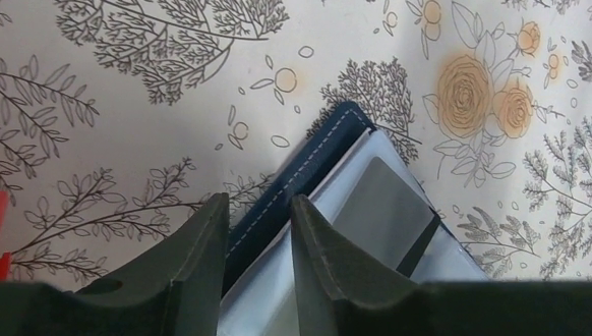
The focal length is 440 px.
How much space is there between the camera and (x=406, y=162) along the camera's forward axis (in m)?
0.198

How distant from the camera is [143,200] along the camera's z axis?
0.138 metres

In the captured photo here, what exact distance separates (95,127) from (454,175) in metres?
0.163

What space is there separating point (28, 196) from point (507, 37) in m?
0.223

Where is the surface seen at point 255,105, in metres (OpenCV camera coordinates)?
(-0.015, -0.022, 0.155)

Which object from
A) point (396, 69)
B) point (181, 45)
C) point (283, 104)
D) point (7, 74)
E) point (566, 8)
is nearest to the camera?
point (7, 74)

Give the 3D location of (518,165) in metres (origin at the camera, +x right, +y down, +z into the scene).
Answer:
(0.119, -0.002, 0.242)

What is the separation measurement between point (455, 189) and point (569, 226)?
0.358ft

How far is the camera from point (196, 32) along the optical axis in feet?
0.459

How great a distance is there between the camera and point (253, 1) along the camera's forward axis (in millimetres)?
149

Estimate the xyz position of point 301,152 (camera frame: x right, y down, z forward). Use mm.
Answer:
(2, -6, 167)

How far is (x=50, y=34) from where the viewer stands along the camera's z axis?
0.386ft

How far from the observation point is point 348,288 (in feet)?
0.244

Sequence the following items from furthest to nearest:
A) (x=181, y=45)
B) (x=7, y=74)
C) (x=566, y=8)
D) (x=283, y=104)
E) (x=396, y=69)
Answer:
(x=566, y=8) → (x=396, y=69) → (x=283, y=104) → (x=181, y=45) → (x=7, y=74)

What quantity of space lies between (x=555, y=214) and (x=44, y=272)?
267 millimetres

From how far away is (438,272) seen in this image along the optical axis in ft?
0.706

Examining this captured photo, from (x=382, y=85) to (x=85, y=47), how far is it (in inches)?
4.56

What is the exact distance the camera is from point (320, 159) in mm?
170

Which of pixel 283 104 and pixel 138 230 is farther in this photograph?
pixel 283 104

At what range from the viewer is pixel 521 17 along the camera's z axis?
22.7 centimetres

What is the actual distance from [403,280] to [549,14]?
22.3 cm

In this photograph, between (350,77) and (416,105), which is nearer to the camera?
(350,77)

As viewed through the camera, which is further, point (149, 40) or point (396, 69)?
point (396, 69)
